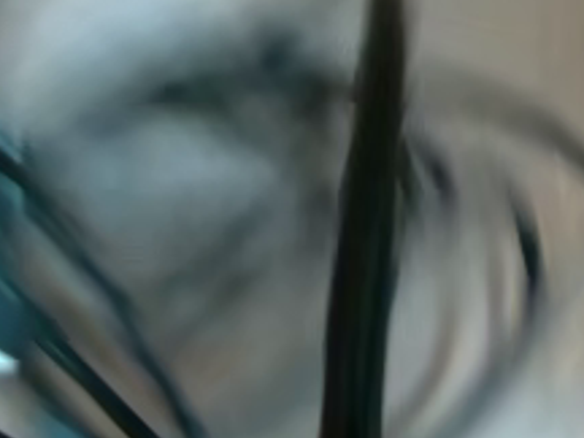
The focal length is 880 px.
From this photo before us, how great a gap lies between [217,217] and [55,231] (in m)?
0.043

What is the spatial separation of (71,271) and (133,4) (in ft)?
0.241

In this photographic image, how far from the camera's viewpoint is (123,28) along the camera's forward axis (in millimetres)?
239

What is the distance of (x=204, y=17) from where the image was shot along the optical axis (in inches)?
9.51

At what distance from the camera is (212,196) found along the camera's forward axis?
24.2 centimetres

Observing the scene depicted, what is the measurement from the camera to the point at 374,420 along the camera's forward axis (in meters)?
0.246

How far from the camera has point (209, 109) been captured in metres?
0.242

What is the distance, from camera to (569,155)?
0.826 feet

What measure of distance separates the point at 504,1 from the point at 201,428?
0.147 metres

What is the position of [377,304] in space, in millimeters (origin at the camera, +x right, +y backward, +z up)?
(24, -246, -24)

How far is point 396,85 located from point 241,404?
0.323 feet

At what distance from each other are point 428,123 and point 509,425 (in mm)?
91

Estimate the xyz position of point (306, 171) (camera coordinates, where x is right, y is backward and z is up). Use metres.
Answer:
(0.004, -0.244, 0.013)

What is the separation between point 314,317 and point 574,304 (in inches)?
3.01

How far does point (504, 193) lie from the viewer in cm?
25.0

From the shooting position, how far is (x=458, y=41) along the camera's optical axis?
24.9cm

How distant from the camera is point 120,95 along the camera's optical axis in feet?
0.785

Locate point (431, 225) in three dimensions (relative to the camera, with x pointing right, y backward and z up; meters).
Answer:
(0.040, -0.248, -0.002)
